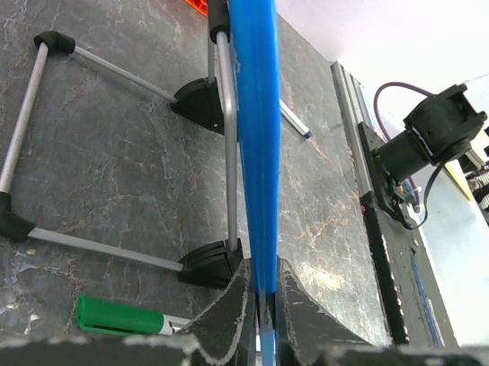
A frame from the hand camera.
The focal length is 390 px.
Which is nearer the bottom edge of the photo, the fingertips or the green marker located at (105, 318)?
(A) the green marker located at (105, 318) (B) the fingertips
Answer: A
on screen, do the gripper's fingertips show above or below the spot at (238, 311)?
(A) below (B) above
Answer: B
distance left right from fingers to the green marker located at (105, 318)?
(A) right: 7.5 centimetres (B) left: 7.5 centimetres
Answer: B
